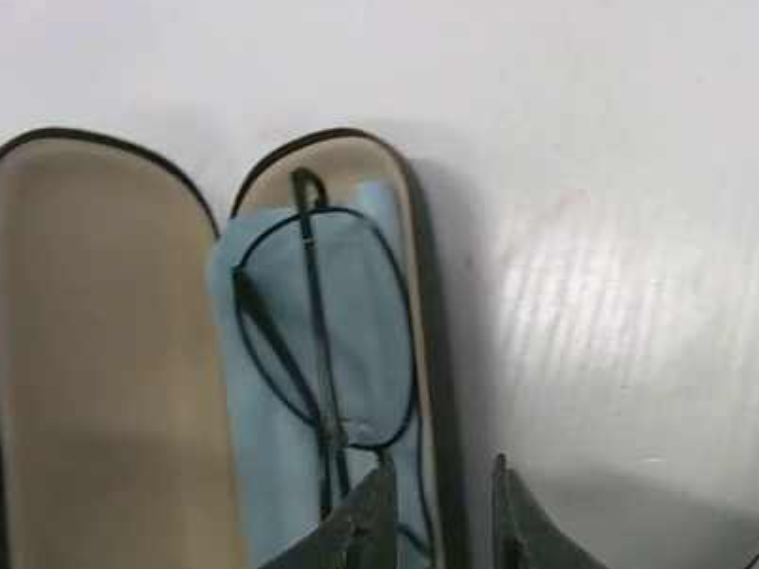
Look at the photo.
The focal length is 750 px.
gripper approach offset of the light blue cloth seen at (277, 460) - 2.3 centimeters
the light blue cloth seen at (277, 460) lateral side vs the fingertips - left
